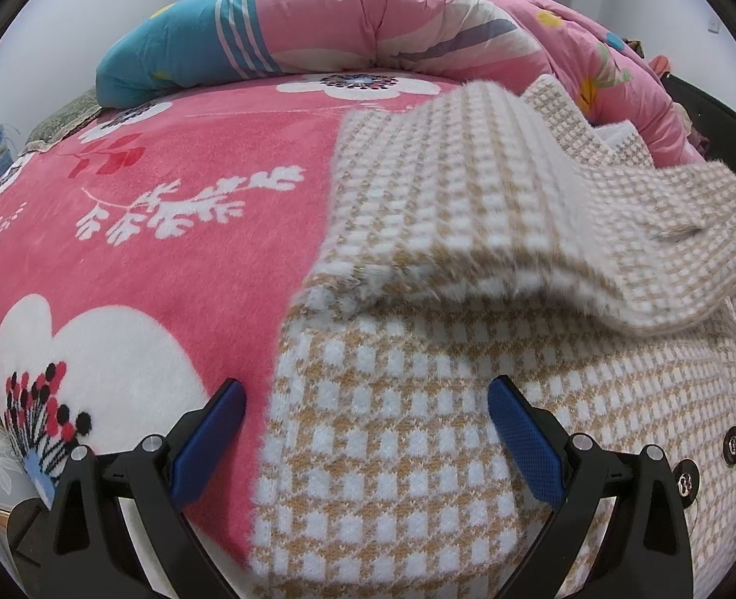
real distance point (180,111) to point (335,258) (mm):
431
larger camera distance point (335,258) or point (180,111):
point (180,111)
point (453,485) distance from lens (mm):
78
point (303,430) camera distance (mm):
84
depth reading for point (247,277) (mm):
130
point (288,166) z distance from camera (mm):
188
